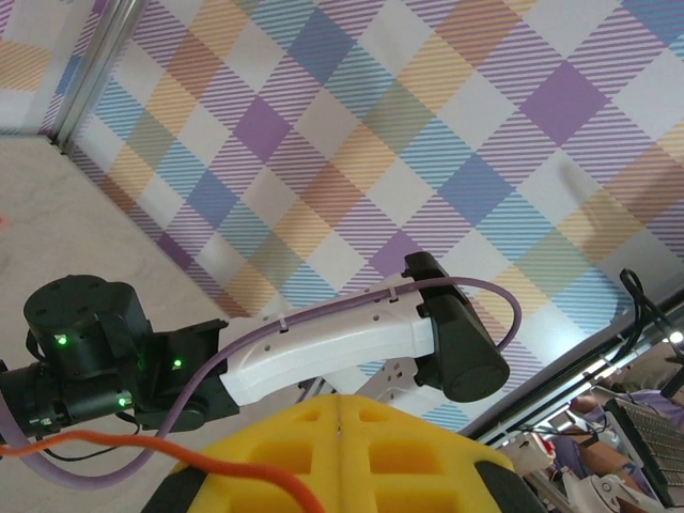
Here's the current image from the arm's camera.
camera-to-spot at pixel (195,162) distance ... 822 millimeters
deeper of the spot at pixel (548,196) and the spot at pixel (105,208) ... The spot at pixel (105,208)
sensor-to-spot at pixel (53,35) distance ... 714 millimeters
